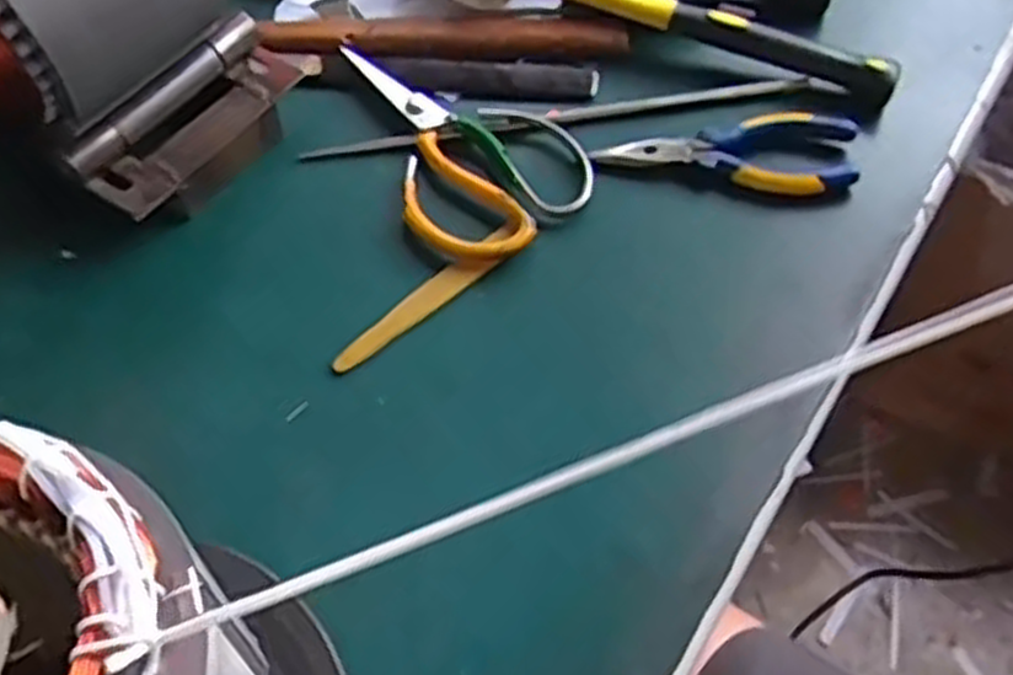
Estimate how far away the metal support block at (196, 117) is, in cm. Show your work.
Endpoints: (102, 202), (288, 54)
True size ≈ 13.4 cm
Size in pixels = √((288 − 102)² + (202 − 54)²) = 238 px
Focal length ≈ 990 px
Depth = focal length × true size / size in pixels = 990 × 13.4 / 238 = 55.7 cm
